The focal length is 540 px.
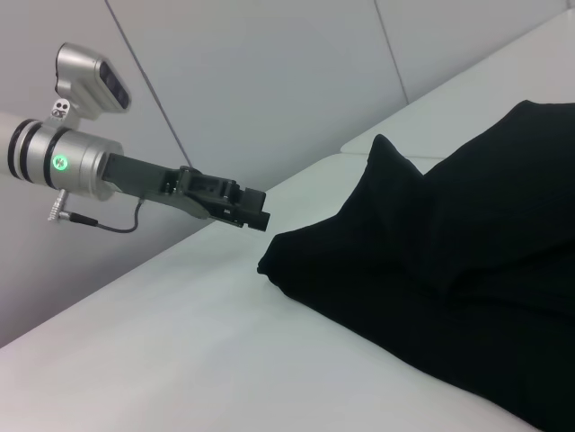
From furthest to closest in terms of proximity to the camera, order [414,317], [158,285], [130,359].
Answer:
[158,285], [130,359], [414,317]

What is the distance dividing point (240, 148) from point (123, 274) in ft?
0.87

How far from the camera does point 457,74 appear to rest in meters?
1.02

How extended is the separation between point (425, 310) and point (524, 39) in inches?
32.63

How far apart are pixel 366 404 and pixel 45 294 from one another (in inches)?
23.50

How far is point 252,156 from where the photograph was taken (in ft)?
2.89

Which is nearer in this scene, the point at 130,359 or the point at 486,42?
the point at 130,359

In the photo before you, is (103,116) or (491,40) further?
(491,40)

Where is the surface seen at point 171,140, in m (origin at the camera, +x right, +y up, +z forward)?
(-0.184, 0.116, 0.825)

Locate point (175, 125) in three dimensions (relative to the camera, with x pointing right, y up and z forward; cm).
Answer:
(-17.7, 13.9, 82.3)

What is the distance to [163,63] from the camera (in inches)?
31.40

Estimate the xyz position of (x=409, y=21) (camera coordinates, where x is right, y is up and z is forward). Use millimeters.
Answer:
(202, 341, 953)

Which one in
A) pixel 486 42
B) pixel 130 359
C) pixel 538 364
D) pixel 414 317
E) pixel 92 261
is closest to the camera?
pixel 538 364

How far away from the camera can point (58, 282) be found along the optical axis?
31.23 inches

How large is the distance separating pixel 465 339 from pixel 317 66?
637 mm

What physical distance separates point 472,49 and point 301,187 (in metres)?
0.48

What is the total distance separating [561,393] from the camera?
289 millimetres

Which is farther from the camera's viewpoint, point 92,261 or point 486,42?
point 486,42

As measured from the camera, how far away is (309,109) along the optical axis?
909mm

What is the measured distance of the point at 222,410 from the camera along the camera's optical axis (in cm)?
40.2

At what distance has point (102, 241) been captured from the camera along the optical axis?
2.656 feet

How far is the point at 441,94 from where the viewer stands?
0.93 m

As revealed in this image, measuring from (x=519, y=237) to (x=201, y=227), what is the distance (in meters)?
0.54
